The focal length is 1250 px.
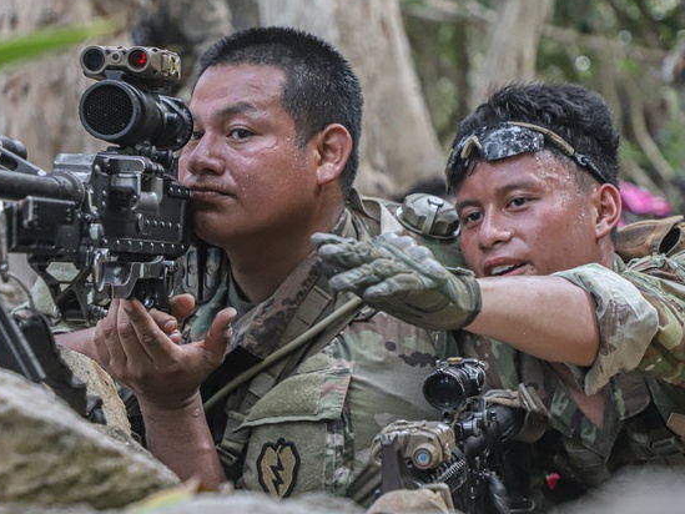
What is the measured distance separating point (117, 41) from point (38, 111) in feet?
2.06

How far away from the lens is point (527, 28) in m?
8.54

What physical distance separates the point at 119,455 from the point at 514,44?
7391 mm

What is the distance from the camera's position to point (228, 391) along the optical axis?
293 centimetres

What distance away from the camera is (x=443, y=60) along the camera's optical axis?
691 inches

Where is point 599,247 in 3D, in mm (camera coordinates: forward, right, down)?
(2771, 568, -21)

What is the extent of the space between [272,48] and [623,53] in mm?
12608

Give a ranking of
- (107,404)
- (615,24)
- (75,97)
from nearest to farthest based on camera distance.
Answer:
(107,404)
(75,97)
(615,24)

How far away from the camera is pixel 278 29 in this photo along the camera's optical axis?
3262 mm

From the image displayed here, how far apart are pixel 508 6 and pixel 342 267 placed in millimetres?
6992

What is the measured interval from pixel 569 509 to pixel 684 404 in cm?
35

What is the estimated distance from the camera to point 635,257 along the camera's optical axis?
2.97 m

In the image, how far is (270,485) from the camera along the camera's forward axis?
8.91ft

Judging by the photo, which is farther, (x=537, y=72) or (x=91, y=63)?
(x=537, y=72)

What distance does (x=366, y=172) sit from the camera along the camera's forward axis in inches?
229

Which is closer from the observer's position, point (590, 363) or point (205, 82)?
point (590, 363)

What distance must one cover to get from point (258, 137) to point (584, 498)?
1.10m

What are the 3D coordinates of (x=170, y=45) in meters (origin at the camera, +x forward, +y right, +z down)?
(7.84, -1.08, -1.33)

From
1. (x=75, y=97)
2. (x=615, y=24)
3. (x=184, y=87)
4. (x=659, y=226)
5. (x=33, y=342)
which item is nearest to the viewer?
(x=33, y=342)

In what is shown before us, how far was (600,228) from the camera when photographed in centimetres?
277

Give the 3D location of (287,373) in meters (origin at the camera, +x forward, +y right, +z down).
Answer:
(2.90, -0.13, 0.27)

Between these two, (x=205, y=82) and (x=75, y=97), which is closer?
(x=205, y=82)

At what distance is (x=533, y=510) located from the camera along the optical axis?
268 cm
